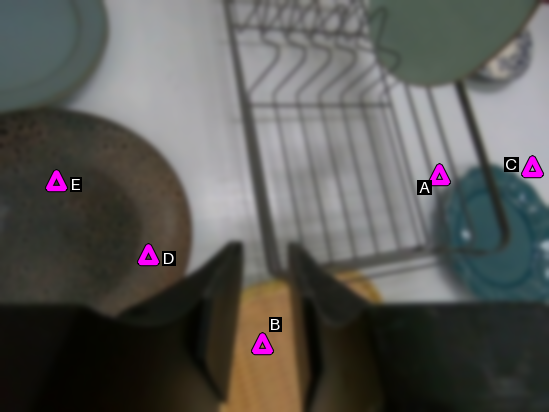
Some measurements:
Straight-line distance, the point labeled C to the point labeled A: 194 millimeters.
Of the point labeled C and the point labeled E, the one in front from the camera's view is the point labeled E.
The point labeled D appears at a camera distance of 328 millimeters.
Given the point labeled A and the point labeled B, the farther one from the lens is the point labeled A.
